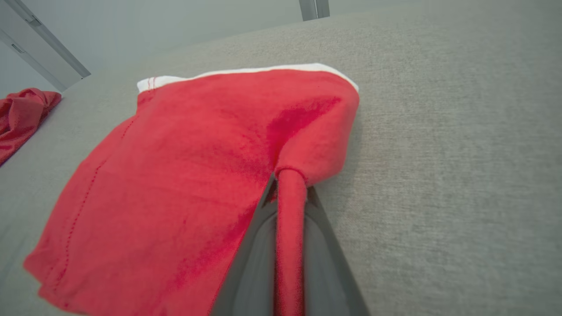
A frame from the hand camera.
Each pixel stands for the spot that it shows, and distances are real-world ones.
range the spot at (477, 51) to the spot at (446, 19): 64 millimeters
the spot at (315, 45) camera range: 225 millimeters
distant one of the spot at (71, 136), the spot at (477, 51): the spot at (71, 136)
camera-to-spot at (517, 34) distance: 158 millimeters
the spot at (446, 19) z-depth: 196 millimeters
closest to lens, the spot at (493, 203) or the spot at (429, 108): the spot at (493, 203)
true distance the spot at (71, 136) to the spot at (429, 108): 376 millimeters
